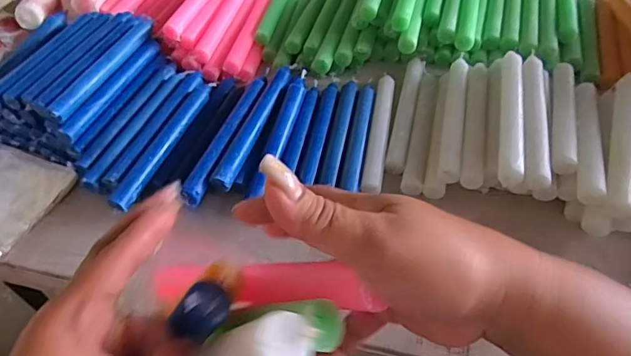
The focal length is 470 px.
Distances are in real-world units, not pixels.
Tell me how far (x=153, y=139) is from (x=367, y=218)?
1.329ft

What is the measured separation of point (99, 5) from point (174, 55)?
15.5 centimetres

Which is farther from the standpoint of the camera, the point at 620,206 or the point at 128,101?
the point at 128,101

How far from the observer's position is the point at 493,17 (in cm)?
64.2

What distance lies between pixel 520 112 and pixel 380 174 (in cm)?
15.9

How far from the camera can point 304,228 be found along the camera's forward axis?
0.606 ft

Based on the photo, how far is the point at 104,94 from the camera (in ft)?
1.88

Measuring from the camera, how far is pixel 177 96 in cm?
58.5

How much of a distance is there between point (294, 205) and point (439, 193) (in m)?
0.32

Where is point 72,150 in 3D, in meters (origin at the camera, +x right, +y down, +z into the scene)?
(-0.277, -0.032, 0.531)

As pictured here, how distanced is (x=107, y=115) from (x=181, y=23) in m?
0.17

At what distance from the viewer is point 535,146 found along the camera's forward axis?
44.9 cm

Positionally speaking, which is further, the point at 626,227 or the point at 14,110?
the point at 14,110

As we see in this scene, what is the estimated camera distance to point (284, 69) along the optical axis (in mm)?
602

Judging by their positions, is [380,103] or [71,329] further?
[380,103]

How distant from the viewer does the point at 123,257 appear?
8.53 inches

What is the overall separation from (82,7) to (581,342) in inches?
28.83

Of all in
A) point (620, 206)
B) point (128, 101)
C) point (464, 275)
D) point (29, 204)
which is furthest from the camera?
point (128, 101)

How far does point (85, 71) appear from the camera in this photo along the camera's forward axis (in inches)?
22.82

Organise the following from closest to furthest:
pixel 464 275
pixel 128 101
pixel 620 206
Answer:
pixel 464 275 < pixel 620 206 < pixel 128 101

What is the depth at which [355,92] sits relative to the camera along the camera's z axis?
1.940 ft

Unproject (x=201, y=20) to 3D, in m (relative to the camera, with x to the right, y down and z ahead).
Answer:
(-0.163, -0.224, 0.666)

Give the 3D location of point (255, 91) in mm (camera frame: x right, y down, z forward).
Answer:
(-74, -107, 574)
